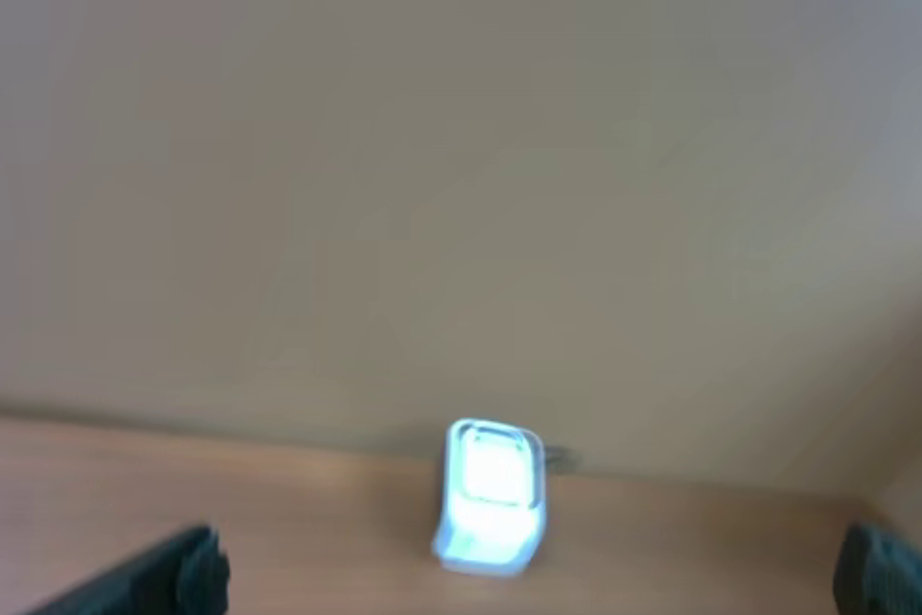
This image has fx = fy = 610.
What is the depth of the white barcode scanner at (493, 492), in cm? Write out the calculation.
Actual size ≈ 15.2 cm
Edge pixels: (484, 575), (502, 423)
Size in the image = √((502 - 484)² + (575 - 423)²) = 153 px
Depth = focal length × actual size / size in the image = 610 × 15.2 / 153 = 60.6 cm
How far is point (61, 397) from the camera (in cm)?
54.3
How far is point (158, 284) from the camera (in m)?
0.508
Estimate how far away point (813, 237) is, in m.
0.647
